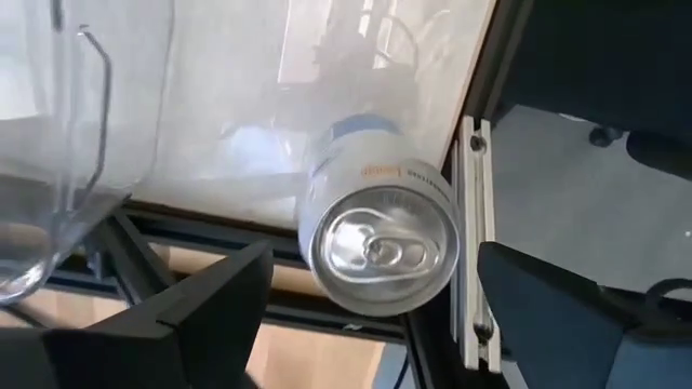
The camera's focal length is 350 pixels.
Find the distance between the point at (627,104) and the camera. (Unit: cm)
25.1 centimetres.
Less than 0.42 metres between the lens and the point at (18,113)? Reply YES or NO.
YES.
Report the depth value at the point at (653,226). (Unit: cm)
29.2 centimetres.
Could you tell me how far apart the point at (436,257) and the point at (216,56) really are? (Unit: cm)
18.9 centimetres.
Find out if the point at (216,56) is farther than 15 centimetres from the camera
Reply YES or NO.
YES.
